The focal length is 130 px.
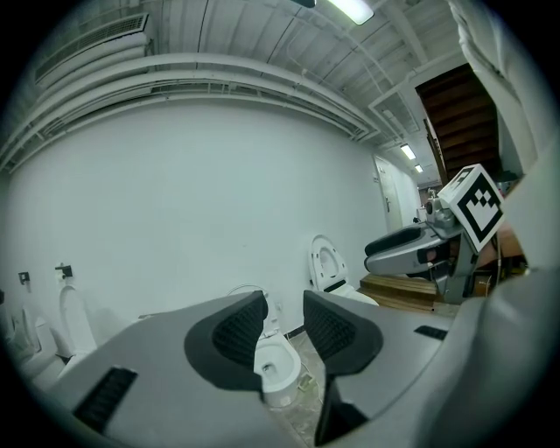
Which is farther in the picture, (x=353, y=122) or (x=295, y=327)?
(x=353, y=122)

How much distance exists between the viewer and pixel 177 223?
0.816 metres

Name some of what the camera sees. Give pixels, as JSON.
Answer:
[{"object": "toilet bowl", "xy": [278, 367]}]

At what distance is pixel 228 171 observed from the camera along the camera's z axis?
1.030 metres

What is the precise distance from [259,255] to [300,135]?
4.885 ft

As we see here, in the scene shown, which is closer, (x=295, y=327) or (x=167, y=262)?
(x=167, y=262)

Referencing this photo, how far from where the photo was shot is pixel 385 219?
2324 mm

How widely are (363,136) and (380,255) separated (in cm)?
281.3

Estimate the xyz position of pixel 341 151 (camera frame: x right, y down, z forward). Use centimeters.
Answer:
(94.5, -116.3, 183.2)

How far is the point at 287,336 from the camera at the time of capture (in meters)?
1.110

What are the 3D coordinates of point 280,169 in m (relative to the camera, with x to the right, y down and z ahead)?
(-0.014, -0.562, 1.265)

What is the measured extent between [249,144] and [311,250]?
1171 millimetres

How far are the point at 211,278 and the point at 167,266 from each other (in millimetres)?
336

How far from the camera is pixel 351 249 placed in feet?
5.435

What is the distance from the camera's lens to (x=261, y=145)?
3.915ft

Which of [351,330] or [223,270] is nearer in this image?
[351,330]

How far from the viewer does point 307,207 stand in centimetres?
136.9

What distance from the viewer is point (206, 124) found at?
3.145 ft
